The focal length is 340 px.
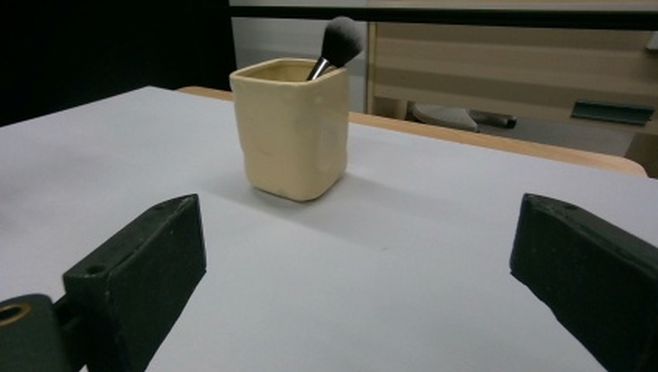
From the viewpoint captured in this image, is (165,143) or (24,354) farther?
(165,143)

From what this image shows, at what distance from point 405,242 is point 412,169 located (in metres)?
0.12

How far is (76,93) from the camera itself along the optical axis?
1.11 m

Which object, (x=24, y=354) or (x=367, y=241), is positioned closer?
(x=24, y=354)

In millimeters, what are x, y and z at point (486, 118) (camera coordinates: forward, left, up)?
(2024, -953, 404)

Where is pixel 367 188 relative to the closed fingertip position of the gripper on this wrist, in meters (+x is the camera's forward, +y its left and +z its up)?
(0.216, -0.029, 0.004)

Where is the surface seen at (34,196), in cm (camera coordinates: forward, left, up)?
(33.1, 29.0, -1.0)

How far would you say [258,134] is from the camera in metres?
0.28

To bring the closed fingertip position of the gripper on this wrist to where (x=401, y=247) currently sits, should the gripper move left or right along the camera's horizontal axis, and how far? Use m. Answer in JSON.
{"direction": "right", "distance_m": 0.046}

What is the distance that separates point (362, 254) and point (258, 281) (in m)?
0.08

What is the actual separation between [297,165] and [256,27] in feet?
5.35

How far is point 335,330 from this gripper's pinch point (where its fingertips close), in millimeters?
113

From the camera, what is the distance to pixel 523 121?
2.08 metres

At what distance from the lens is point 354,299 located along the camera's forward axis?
21.3cm

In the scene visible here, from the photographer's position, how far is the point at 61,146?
43.4 cm

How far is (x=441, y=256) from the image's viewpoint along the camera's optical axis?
244mm

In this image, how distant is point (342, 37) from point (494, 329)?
0.23 meters

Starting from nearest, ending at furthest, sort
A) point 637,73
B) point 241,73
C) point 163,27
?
point 241,73 → point 637,73 → point 163,27

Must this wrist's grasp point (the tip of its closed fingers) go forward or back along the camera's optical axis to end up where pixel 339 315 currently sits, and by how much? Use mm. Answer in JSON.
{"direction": "forward", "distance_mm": 91}

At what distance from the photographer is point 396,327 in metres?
0.20

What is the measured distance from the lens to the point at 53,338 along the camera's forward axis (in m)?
0.05

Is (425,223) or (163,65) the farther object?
(163,65)

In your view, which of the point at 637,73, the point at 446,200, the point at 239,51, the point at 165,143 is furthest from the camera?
the point at 239,51

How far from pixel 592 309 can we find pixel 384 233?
0.20 metres

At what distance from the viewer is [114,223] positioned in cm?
28.8

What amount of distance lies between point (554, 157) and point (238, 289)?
0.41 m

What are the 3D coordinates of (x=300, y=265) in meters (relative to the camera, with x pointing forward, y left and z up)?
(0.241, 0.020, -0.057)
